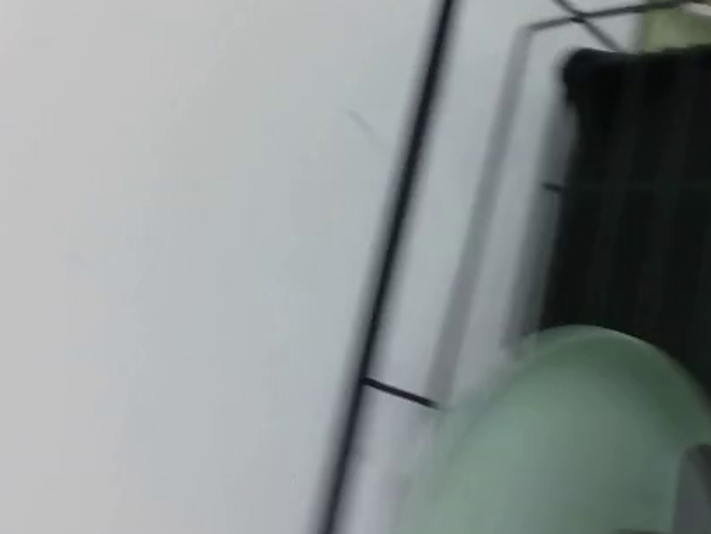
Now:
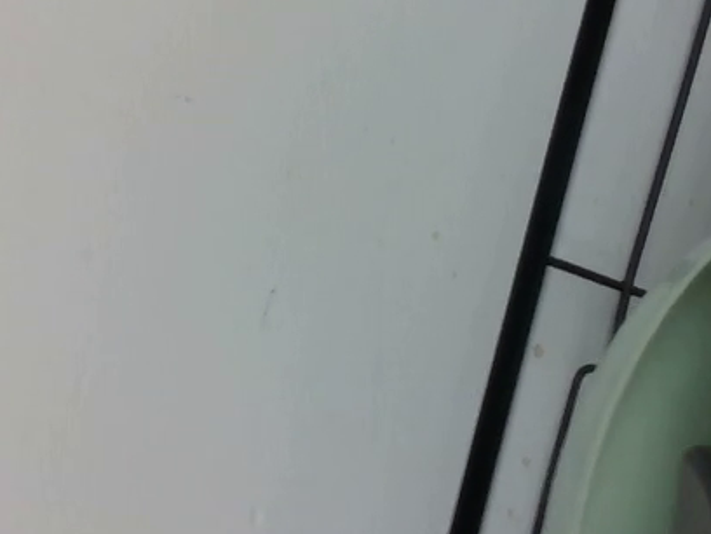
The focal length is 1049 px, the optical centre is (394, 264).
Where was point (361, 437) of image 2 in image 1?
[202, 511]
